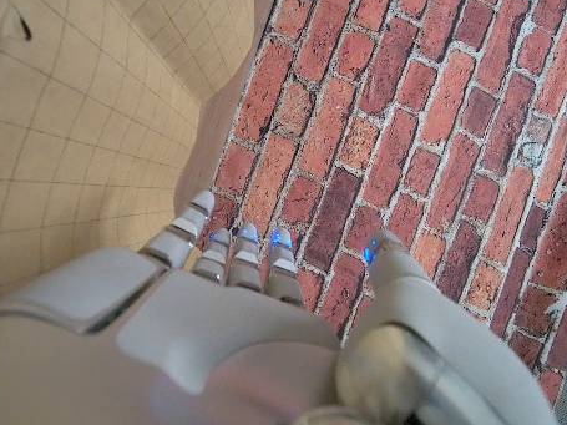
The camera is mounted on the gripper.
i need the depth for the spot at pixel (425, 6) Approximately 562 millimeters.
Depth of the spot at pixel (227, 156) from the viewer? Roughly 526 millimeters.
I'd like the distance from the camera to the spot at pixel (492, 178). 574 millimeters or so.
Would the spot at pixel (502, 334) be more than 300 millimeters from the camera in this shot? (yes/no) Yes
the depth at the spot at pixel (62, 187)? Roughly 157 millimeters from the viewpoint.
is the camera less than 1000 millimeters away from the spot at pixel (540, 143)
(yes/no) Yes
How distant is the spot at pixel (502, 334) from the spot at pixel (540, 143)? That's roughly 373 millimeters.
